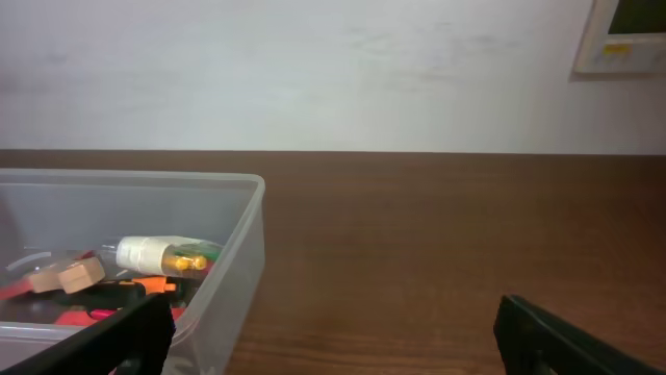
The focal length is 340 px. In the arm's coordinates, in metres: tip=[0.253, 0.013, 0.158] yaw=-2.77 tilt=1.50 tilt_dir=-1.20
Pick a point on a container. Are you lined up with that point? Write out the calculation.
Container: at (68, 208)
Spot straight below the gripper: below the picture
Gap right in the picture ≈ -0.288 m
Gap up in the picture ≈ 0.240 m
Picture right, in the arm's axes = (cos(yaw), sin(yaw)) = (cos(-2.77), sin(-2.77)) = (-0.932, -0.363)
Picture up, in the arm's axes = (-sin(yaw), cos(yaw)) = (0.363, -0.932)
Move = gap right × picture right + gap up × picture up = -0.288 × (-0.932, -0.363) + 0.240 × (0.363, -0.932) = (0.356, -0.119) m
New position = tip + move = (0.253, 0.013) + (0.356, -0.119) = (0.609, -0.106) m
Length of the move = √(0.356² + (-0.119)²) = 0.375 m
Lined up (within 0.02 m)? 0.375 ≥ 0.02, so no
